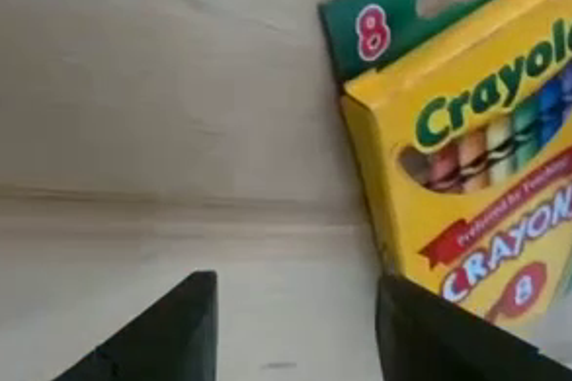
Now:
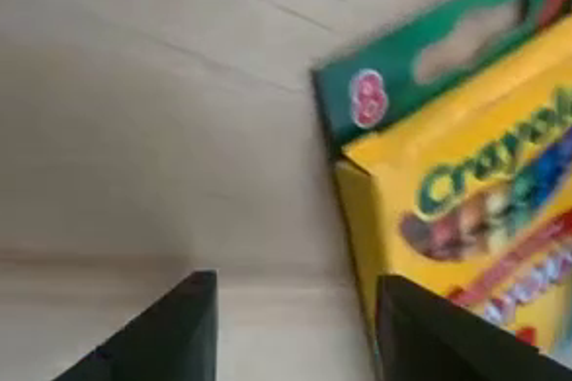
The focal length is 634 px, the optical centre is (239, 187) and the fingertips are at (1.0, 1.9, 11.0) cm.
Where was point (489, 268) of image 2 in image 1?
[493, 201]
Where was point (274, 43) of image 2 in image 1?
out of view
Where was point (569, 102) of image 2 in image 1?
[566, 35]
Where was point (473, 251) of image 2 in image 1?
[476, 183]
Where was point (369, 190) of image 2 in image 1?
[369, 124]
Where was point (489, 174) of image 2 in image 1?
[487, 107]
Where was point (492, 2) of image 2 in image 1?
out of view
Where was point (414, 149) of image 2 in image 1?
[414, 83]
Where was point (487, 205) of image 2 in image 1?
[488, 138]
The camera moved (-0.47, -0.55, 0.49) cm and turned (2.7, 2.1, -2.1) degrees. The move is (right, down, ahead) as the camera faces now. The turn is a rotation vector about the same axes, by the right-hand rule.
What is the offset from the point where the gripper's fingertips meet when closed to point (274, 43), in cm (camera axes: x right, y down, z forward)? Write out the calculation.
Match in image 1: out of view, so can't triangulate
Estimated depth: about 9.8 cm
Right of the camera = (x - centre x) * depth / focal length = (274 - 239) * 9.8 / 634 = 0.5 cm
Down from the camera = (y - centre y) * depth / focal length = (43 - 187) * 9.8 / 634 = -2.2 cm
From the fingertips = (right, down, depth) - fingertips = (0.5, -2.2, 9.8) - (1.0, 1.9, 11.0) = (-0.5, -4.1, -1.2) cm
Between the fingers? no
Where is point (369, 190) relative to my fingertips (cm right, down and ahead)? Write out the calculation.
Match in image 1: (369, 124)
Lens distortion: small
Corrected for the turn = (369, 124) rotated by (-2.7, -2.1, 2.1) degrees = (346, 159)
Parallax in y = 159 - 190 = -31 px
Pixels from centre = 159 - 187 = -28 px
Depth = (focal length * move down - pixels from centre * move ahead) / parallax = (634 * (-0.55) - (-28) * 0.49) / (-31) = (-348.7 - (-13.72)) / (-31) = -334.98 / (-31) = 10.8 cm
Right of the camera = (x - centre x) * depth / focal length = (369 - 239) * 10.8 / 634 = 2.2 cm
Down from the camera = (y - centre y) * depth / focal length = (190 - 187) * 10.8 / 634 = 0.1 cm
From the fingertips = (right, down, depth) - fingertips = (2.2, 0.1, 10.8) - (1.0, 1.9, 11.0) = (1.2, -1.8, -0.2) cm
Between the fingers? maybe
